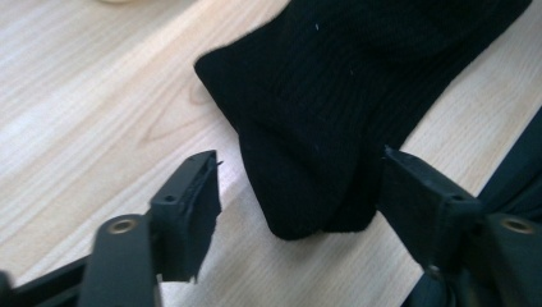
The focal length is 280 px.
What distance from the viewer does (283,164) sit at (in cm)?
10.8

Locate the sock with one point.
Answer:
(332, 115)

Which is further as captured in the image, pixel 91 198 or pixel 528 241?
pixel 91 198

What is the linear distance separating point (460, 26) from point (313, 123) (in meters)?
0.089

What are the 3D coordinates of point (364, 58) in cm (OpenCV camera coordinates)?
(4.1, -4.2, 12.1)

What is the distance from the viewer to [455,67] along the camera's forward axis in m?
0.142

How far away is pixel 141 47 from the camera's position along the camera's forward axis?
14.9 cm

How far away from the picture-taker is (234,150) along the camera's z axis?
13.0cm

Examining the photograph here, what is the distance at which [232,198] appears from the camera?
123mm

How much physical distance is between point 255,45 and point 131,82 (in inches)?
2.72

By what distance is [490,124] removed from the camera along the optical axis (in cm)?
13.5

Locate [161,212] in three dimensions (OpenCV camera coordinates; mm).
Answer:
(-26, 14, 66)

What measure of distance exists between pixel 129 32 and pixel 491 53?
19.7 cm

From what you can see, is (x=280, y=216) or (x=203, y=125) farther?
(x=203, y=125)

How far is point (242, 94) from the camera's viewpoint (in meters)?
0.118

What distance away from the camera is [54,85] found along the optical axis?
142mm

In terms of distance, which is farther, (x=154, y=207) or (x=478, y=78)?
(x=478, y=78)

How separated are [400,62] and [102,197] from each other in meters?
0.149
